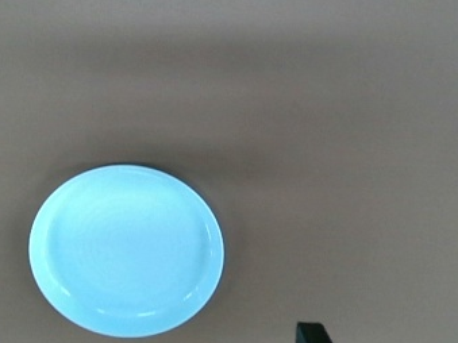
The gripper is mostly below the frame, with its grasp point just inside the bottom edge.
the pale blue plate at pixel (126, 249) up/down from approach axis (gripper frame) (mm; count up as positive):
-83
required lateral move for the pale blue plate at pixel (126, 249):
left
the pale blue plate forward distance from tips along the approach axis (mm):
346
